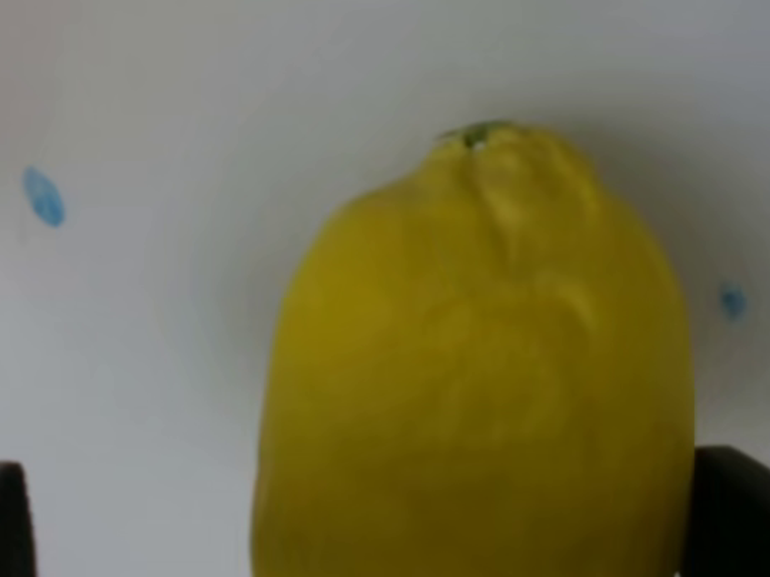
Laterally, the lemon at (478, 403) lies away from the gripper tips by 13 mm to the right.
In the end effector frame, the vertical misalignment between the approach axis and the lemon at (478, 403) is 20 mm up.
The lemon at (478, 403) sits 105 mm from the camera.
